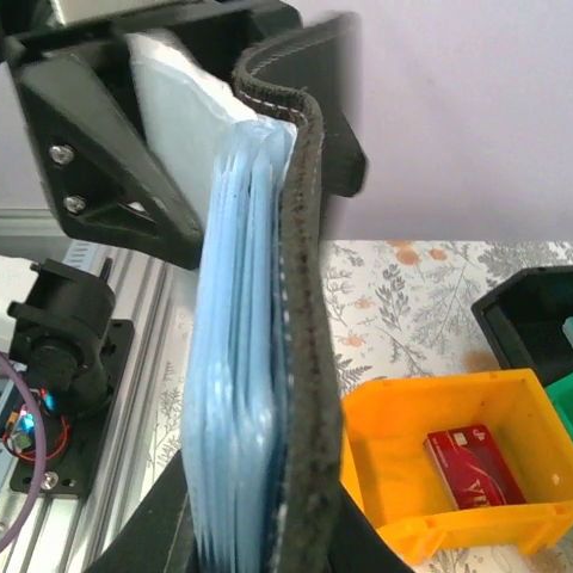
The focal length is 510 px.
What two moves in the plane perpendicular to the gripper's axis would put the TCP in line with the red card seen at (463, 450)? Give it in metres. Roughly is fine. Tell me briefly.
Go 0.18 m right and 0.24 m down.
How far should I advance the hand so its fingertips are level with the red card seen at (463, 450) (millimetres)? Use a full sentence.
Counting only the direction the gripper points, the red card seen at (463, 450) is ahead of the jaw tips by 268 mm.
